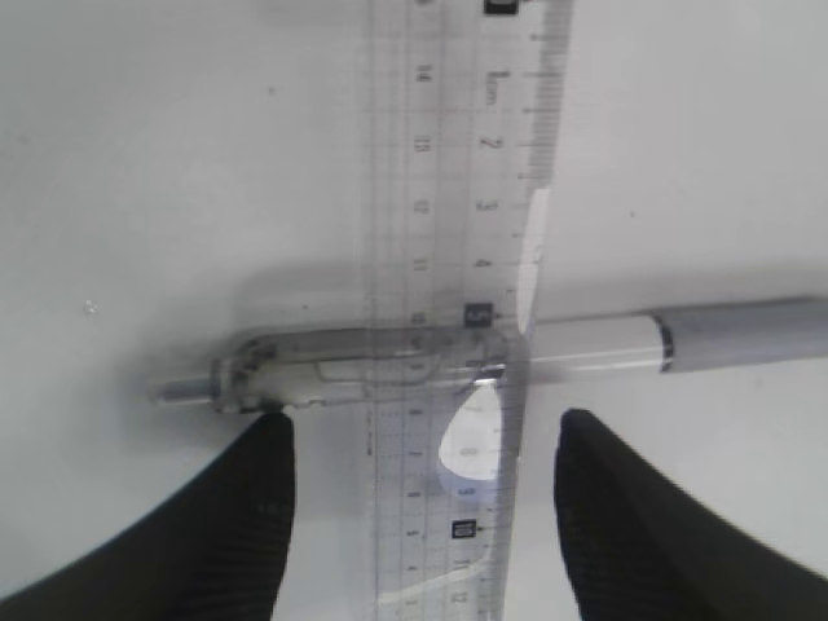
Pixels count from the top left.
**From the fingertips, how would one move along the gripper's axes to arrive at the ruler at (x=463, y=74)?**
Right by 6 mm, up by 68 mm, forward by 8 mm

